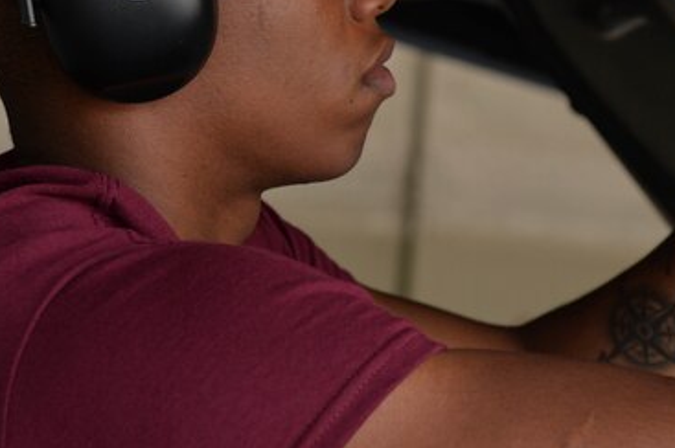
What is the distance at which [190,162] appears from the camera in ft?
3.18

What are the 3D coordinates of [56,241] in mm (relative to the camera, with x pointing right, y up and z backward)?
(-143, -8, -821)

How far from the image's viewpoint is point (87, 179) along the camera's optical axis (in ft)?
2.91

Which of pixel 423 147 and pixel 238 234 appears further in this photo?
pixel 423 147

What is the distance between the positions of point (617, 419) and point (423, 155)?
802 centimetres

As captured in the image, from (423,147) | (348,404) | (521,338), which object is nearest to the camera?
(348,404)

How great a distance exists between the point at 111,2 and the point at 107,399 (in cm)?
23

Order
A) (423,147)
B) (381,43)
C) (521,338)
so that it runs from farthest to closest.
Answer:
(423,147)
(521,338)
(381,43)

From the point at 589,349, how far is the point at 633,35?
0.48 meters

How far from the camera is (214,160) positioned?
3.21 ft

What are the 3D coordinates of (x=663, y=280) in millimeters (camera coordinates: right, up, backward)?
(272, -48, -1301)

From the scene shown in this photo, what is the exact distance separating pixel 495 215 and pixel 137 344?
8175 millimetres

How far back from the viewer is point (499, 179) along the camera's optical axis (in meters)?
8.85

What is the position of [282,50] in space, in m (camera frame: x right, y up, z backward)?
(-0.03, 0.11, -0.96)

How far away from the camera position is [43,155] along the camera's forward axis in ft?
3.23

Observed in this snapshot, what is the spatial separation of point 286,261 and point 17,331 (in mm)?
132

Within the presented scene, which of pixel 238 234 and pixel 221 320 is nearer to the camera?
pixel 221 320

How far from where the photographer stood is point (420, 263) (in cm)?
874

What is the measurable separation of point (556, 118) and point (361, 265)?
1362mm

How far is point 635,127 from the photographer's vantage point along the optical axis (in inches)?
64.3

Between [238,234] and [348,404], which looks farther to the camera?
[238,234]

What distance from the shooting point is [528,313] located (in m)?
8.92

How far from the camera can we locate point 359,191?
8.66m
